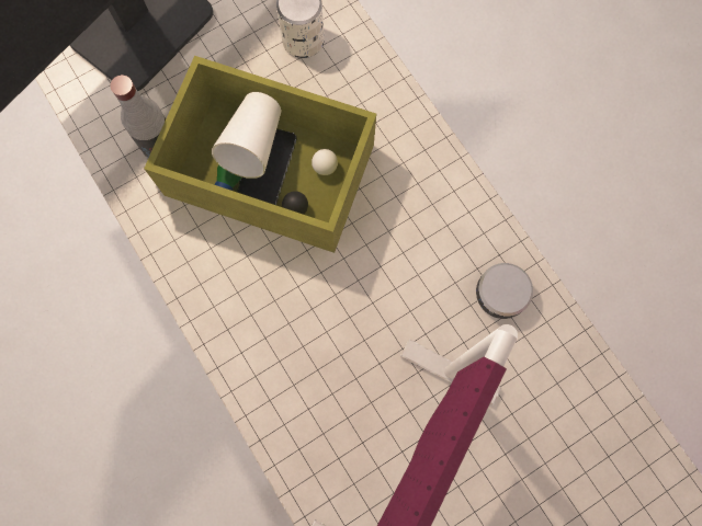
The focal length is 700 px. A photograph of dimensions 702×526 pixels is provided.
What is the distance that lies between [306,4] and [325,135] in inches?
8.26

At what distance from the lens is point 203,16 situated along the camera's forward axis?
4.057 feet

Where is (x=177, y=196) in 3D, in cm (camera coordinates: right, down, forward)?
(-28.3, -10.8, 114.2)

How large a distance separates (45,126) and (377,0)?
1.072 m

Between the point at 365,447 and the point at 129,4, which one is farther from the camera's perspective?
the point at 129,4

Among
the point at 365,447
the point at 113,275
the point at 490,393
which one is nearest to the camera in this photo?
the point at 490,393

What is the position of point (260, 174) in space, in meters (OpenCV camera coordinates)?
(-0.141, -0.138, 1.095)

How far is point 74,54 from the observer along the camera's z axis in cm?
122.9

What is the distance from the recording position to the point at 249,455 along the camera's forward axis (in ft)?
6.051

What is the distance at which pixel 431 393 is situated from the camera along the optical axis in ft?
3.571

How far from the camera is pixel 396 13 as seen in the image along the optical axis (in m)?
2.166

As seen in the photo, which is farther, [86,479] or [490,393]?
[86,479]

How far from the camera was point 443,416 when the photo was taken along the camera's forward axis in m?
0.735

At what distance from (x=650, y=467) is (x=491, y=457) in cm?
24.1

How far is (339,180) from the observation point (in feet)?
3.840

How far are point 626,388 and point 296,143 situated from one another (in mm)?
662

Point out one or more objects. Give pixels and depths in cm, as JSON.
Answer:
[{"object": "can", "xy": [301, 26], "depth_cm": 113.1}, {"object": "ball", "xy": [325, 162], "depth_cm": 113.4}, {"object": "bottle", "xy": [138, 114], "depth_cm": 101.3}]

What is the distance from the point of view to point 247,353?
110.3cm
